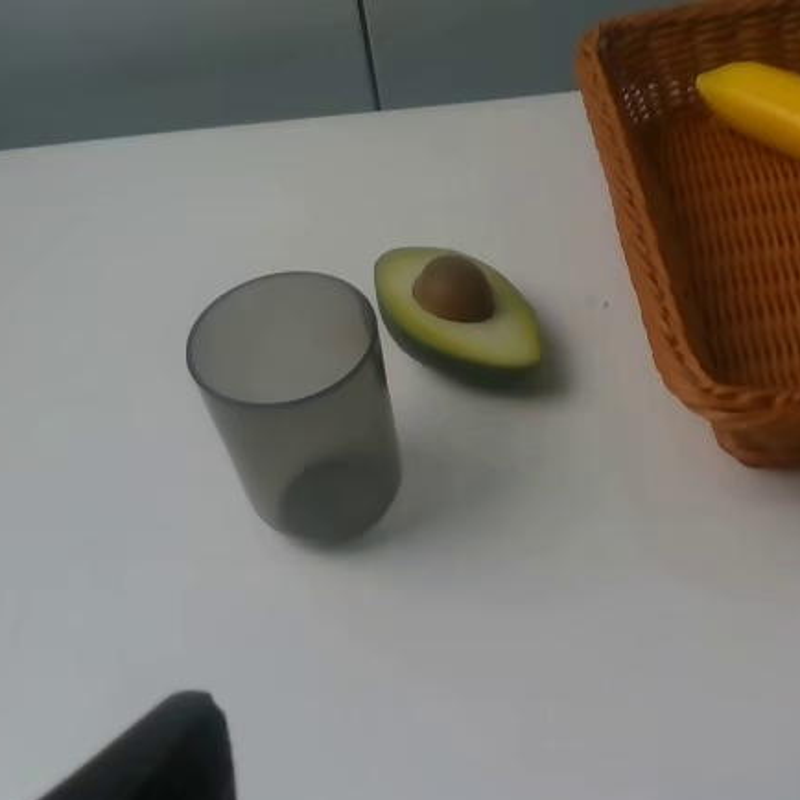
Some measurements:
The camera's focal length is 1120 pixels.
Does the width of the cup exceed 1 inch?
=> yes
